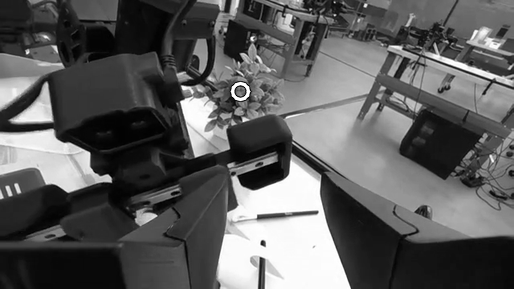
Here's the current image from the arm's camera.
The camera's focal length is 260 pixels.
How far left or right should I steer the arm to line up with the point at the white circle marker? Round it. 0.04 meters to the left.
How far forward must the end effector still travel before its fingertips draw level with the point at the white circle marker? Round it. 0.34 meters.
